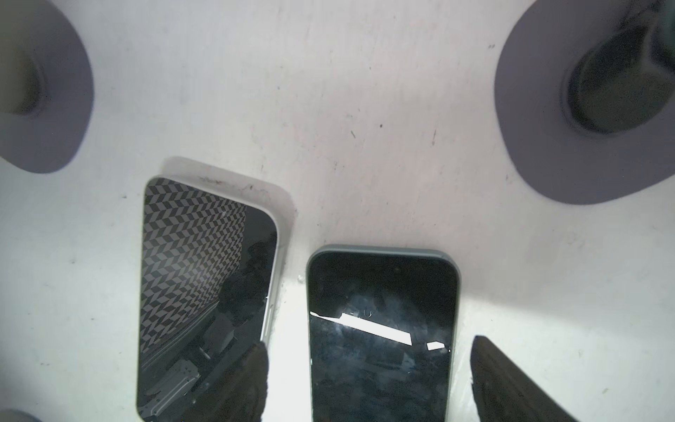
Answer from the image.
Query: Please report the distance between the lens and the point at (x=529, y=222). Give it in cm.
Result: Somewhere near 10.7 cm.
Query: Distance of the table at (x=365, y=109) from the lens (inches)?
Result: Roughly 4.2 in from the viewpoint.
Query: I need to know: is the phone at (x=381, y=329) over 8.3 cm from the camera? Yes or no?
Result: yes
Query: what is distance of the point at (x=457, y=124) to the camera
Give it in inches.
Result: Roughly 4.1 in from the viewpoint.
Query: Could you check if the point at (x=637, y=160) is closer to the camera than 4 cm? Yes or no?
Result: no
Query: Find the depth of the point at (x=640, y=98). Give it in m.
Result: Estimated at 0.089 m.
